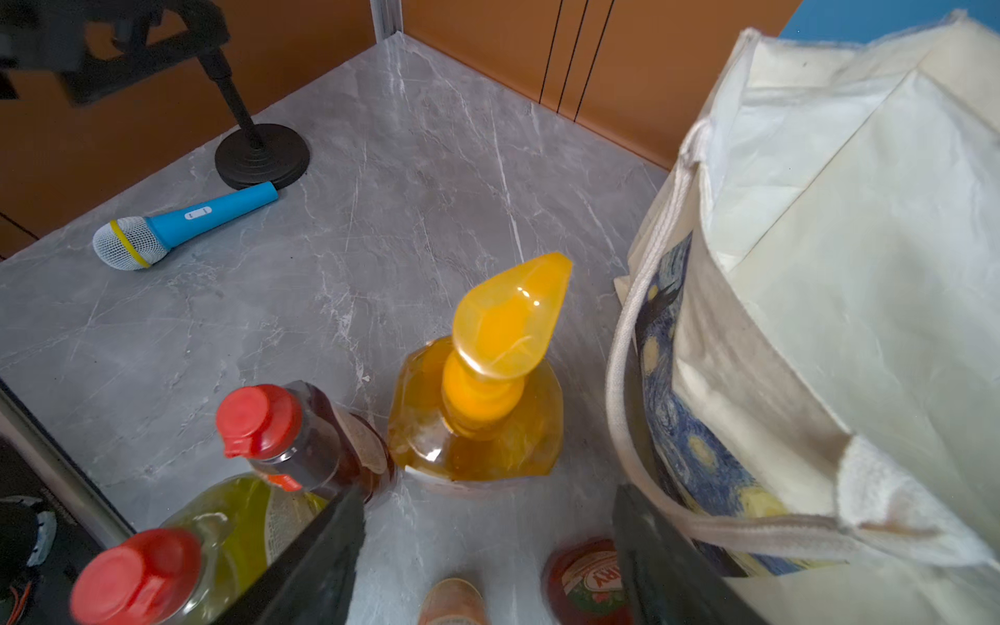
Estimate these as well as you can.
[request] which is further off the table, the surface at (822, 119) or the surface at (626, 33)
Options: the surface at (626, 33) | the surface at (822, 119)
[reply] the surface at (822, 119)
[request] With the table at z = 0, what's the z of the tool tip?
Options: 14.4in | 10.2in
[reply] 10.2in
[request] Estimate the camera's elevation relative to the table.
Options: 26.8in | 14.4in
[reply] 14.4in
